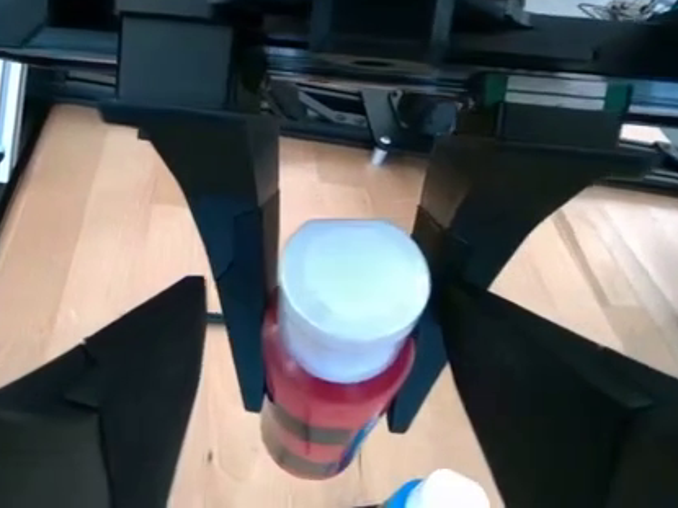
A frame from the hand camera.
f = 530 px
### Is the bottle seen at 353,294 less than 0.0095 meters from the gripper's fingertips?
No

